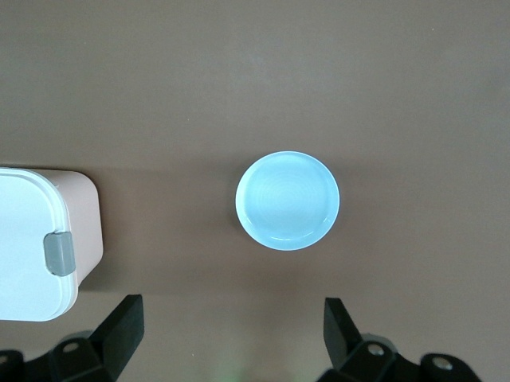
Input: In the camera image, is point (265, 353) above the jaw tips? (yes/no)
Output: No.
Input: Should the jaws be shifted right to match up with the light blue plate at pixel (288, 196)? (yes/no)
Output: Yes.
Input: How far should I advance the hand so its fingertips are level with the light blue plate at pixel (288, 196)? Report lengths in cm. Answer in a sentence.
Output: In the pointing direction, the distance still to close between the jaws and the light blue plate at pixel (288, 196) is 40.1cm.
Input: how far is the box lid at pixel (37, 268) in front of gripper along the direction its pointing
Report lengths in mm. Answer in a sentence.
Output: For the fingertips to be even with the box lid at pixel (37, 268), the arm must advance 273mm.
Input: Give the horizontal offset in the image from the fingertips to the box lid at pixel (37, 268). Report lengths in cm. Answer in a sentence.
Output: The lateral move that lines the hand up with the box lid at pixel (37, 268) is 30.4cm left.
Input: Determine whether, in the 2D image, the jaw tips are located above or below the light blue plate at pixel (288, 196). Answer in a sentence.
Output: In the 2D image, the jaw tips are below the light blue plate at pixel (288, 196).
